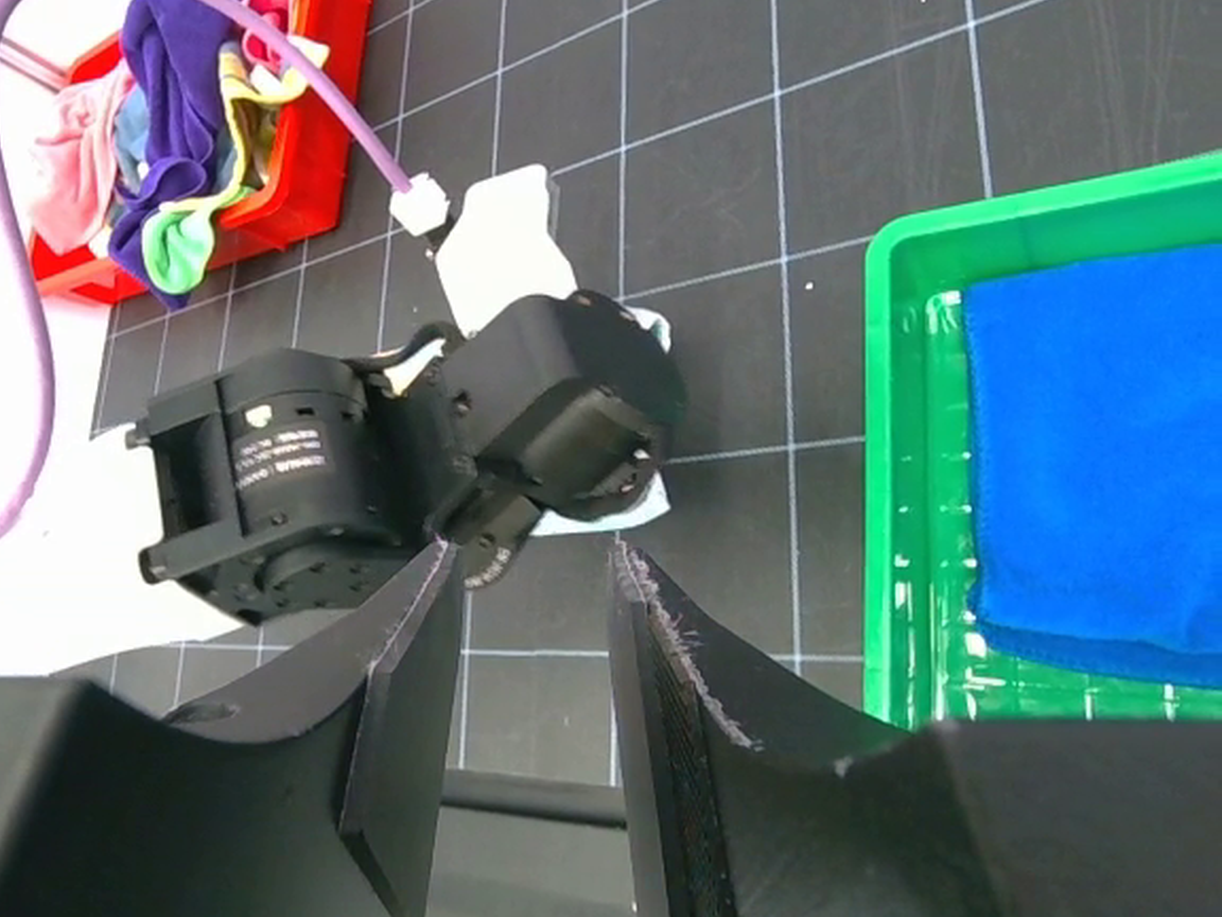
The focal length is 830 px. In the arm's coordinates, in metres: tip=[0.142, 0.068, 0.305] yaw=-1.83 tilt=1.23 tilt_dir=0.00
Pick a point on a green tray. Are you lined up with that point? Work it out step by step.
Green tray: at (932, 667)
Where the gripper would land, going straight down: (877, 638)
Gap right in the image ≈ 0.009 m
Gap up in the image ≈ -0.010 m
Image right, in the arm's axes = (cos(yaw), sin(yaw)) = (cos(-1.83), sin(-1.83)) = (-0.256, -0.967)
Image up, in the arm's axes = (-sin(yaw), cos(yaw)) = (0.967, -0.256)
Move = gap right × image right + gap up × image up = 0.009 × (-0.256, -0.967) + (-0.010) × (0.967, -0.256) = (-0.012, -0.006) m
New position = tip + move = (0.142, 0.068) + (-0.012, -0.006) = (0.130, 0.062) m
Distance to move = √((-0.012)² + (-0.006)²) = 0.013 m
Lined up (within 0.02 m)? 0.013 < 0.02, so yes
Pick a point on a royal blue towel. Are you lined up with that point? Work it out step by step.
Royal blue towel: at (1091, 357)
Where the gripper would land, going straight down: (877, 638)
Gap right in the image ≈ 0.089 m
Gap up in the image ≈ 0.115 m
Image right, in the arm's axes = (cos(yaw), sin(yaw)) = (cos(-1.83), sin(-1.83)) = (-0.256, -0.967)
Image up, in the arm's axes = (-sin(yaw), cos(yaw)) = (0.967, -0.256)
Move = gap right × image right + gap up × image up = 0.089 × (-0.256, -0.967) + 0.115 × (0.967, -0.256) = (0.088, -0.116) m
New position = tip + move = (0.142, 0.068) + (0.088, -0.116) = (0.230, -0.048) m
Distance to move = √(0.088² + (-0.116)²) = 0.146 m
Lined up (within 0.02 m)? 0.146 ≥ 0.02, so no
